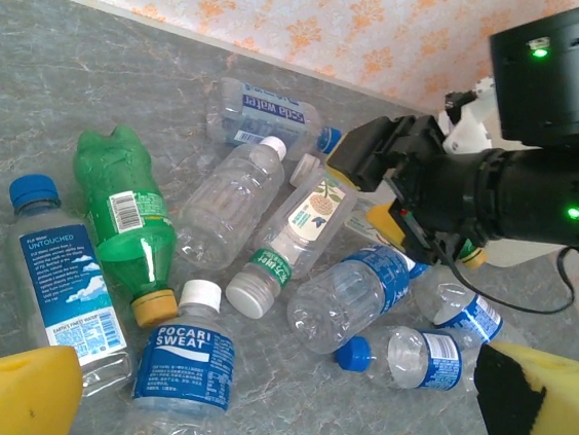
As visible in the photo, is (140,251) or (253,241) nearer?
(140,251)

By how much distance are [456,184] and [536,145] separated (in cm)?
5.4

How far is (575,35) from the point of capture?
19.2cm

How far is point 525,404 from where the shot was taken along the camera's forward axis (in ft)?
0.25

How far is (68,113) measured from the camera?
368mm

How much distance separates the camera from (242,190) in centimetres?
35.1

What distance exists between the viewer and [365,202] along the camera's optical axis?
44.7 centimetres

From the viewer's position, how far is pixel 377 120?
1.037 ft

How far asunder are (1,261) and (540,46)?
0.36 m

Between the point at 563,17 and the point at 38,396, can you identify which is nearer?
the point at 38,396

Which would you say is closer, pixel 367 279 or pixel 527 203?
pixel 527 203

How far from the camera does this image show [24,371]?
2.97 inches

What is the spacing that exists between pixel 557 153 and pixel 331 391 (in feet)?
0.85

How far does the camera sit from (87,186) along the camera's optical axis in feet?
0.98

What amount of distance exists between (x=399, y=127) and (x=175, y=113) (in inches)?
9.91

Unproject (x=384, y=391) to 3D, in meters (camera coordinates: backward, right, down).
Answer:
(-0.394, 0.091, 0.167)

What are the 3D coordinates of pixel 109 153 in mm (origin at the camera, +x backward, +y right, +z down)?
(-305, -140, -49)
